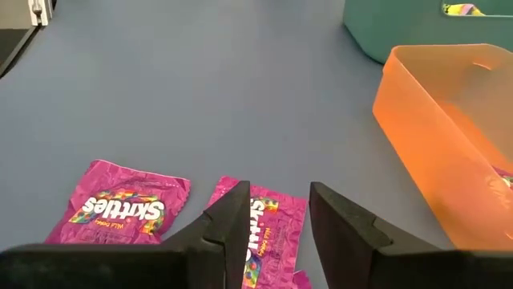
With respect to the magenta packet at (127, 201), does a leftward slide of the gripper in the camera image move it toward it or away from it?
Toward it
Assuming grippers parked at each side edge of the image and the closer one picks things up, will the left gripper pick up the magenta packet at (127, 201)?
Yes
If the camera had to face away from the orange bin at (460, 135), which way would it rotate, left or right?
Left
